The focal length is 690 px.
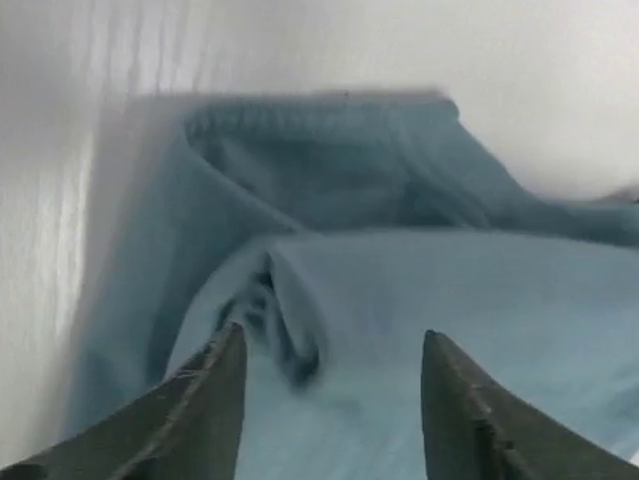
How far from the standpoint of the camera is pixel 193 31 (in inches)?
7.51

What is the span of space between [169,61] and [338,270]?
82 millimetres

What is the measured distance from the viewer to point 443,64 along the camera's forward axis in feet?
0.78

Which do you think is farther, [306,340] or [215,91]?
[306,340]

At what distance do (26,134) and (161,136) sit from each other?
0.118 ft

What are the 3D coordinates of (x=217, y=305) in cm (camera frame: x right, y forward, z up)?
(-3.1, 21.2, -2.0)

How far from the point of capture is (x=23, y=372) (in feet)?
0.66

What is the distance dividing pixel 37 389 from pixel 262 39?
123 mm

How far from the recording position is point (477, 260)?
0.26 meters

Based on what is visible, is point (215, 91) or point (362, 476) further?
point (362, 476)

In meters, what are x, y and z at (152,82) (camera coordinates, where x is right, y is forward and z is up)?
(-0.046, 0.191, 0.043)

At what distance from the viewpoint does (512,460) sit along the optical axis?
0.277 ft

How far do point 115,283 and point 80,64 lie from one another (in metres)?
0.06

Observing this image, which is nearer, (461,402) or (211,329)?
(461,402)

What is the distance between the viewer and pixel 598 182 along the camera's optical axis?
0.31 m

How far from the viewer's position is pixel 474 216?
0.873 ft

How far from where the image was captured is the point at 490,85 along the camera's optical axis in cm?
25.3
